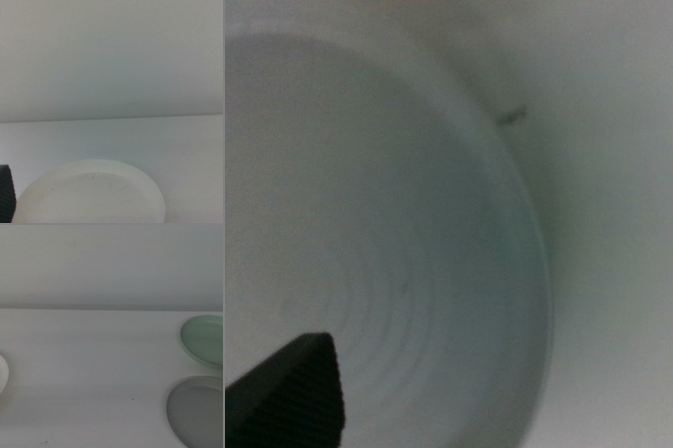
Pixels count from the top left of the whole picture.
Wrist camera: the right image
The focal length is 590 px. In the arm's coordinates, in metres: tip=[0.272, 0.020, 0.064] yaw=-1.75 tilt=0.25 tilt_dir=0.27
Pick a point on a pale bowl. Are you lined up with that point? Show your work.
Pale bowl: at (304, 261)
Spot straight below the gripper: (566, 314)
Gap right in the picture: about -0.087 m
Gap up in the picture: about 0.015 m
Picture right, in the arm's axes = (cos(yaw), sin(yaw)) = (cos(-1.75), sin(-1.75)) = (-0.178, -0.984)
Picture up, in the arm's axes = (-sin(yaw), cos(yaw)) = (0.984, -0.178)
Move = gap right * picture right + gap up * picture up = -0.087 * (-0.178, -0.984) + 0.015 * (0.984, -0.178) = (0.030, 0.083) m
Goal = tip + move = (0.272, 0.020) + (0.030, 0.083) = (0.302, 0.103) m
Length of the move = sqrt(0.030^2 + 0.083^2) = 0.088 m
Lined up (within 0.02 m)? 0.088 >= 0.02, so no
